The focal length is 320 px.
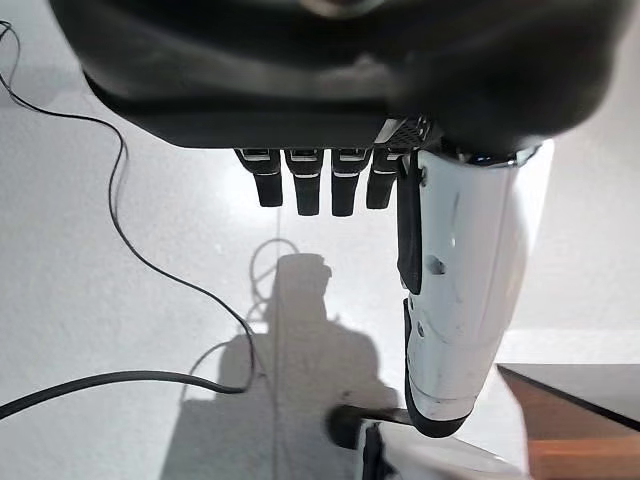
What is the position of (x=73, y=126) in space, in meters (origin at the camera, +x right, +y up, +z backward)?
(-0.496, 0.213, -0.624)

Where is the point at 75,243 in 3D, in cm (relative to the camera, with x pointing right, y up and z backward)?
(-43.3, -1.2, -55.1)

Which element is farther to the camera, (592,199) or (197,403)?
(592,199)

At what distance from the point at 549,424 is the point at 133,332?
0.66 metres

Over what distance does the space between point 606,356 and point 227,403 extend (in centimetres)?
61.8

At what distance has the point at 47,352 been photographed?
0.49 m

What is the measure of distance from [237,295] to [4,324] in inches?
14.26

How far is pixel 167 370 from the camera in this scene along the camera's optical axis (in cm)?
49.6

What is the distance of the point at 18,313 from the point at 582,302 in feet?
3.07

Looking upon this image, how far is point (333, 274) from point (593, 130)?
0.64m

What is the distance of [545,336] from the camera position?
54.3 cm

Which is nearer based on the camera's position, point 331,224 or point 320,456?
point 320,456

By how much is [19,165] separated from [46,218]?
0.13 m

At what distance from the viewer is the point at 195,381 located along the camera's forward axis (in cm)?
49.3

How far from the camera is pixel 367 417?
48.9cm

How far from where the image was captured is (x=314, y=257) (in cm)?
56.6

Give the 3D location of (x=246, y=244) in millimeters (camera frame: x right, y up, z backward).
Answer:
(-146, -15, -566)

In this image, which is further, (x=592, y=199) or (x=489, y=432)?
(x=592, y=199)

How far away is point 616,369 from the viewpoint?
0.53 meters

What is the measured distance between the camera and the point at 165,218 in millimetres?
574

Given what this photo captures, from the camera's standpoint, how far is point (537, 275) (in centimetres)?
57.7
